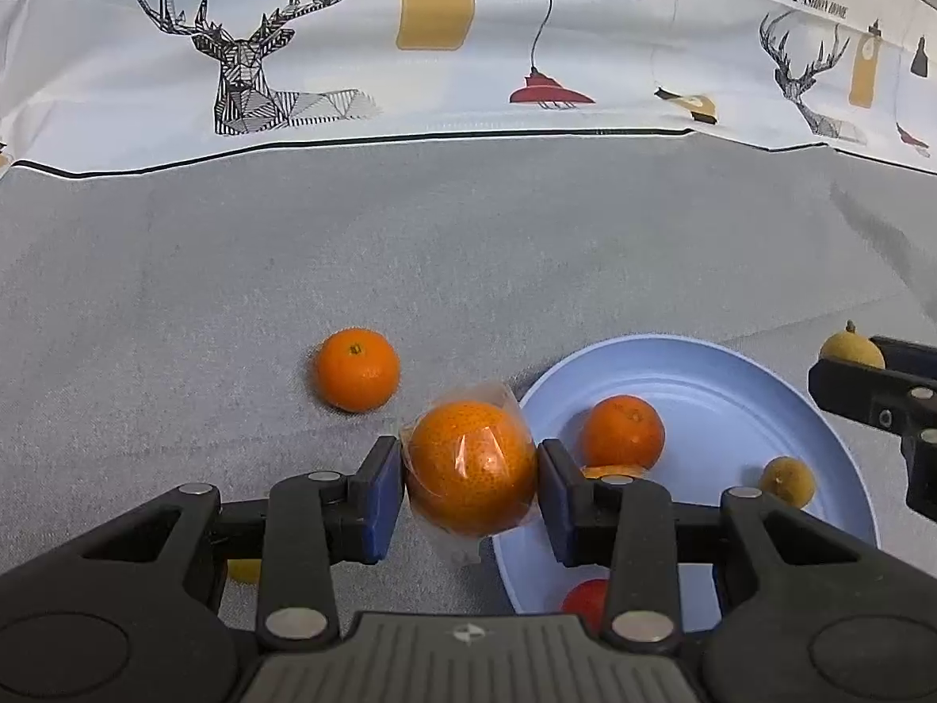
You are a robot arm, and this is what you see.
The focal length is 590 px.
Operator: Is the breadth of the loose orange at (357, 369) smaller than 24mm?
Robot: nope
Operator: The light blue plate at (718, 389) or the printed white cloth strip at (490, 41), which one's closer? Answer in a sentence.
Robot: Of the printed white cloth strip at (490, 41) and the light blue plate at (718, 389), the shallower in depth is the light blue plate.
Operator: Between the small yellow-brown fruit at (789, 479) and the printed white cloth strip at (490, 41), what's the distance? I need it in millimetres. Answer in a sentence.
Robot: distance from the small yellow-brown fruit at (789, 479) to the printed white cloth strip at (490, 41) is roughly 412mm
Operator: Identify the one closer to the camera: the grey cloth at (173, 270) or the small yellow-brown fruit at (789, 479). Answer in a sentence.
Robot: For the grey cloth at (173, 270) versus the small yellow-brown fruit at (789, 479), closer to the camera is the small yellow-brown fruit.
